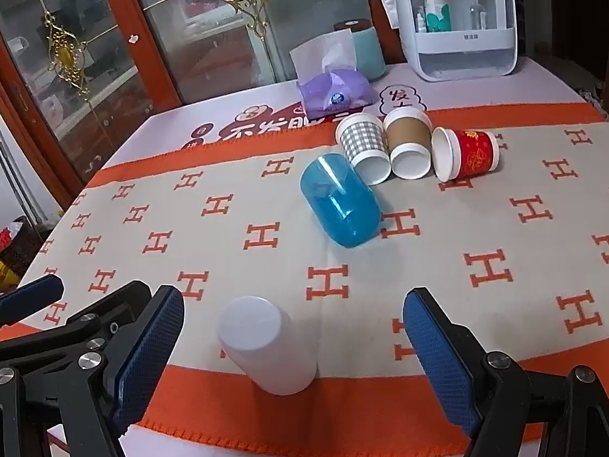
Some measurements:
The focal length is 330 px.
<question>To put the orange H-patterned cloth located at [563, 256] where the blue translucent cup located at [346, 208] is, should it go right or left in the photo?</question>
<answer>left</answer>
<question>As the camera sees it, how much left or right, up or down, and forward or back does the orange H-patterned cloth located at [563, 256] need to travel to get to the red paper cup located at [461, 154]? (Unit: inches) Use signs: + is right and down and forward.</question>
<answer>(-3.6, -4.8, 3.8)</answer>
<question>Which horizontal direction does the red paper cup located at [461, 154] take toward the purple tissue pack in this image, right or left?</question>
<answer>left</answer>
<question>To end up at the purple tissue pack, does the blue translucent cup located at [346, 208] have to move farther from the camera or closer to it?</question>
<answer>farther</answer>
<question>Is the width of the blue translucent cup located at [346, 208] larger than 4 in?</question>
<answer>no</answer>
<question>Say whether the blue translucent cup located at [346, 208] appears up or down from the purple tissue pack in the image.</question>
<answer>down</answer>
